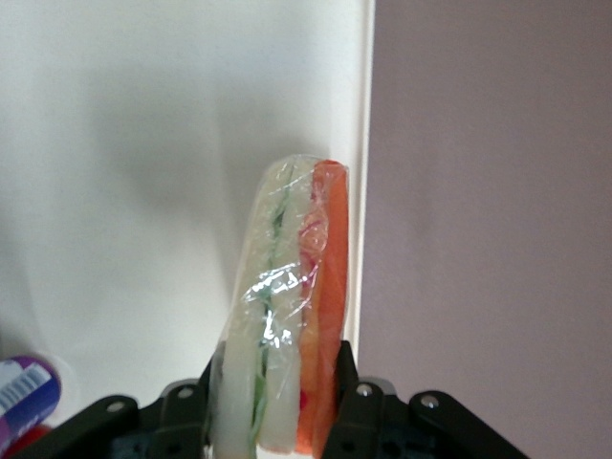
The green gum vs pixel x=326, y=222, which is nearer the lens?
not in frame
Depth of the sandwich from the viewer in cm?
about 15.8 centimetres
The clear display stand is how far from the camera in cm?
not visible
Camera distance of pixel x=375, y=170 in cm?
about 24.5 centimetres
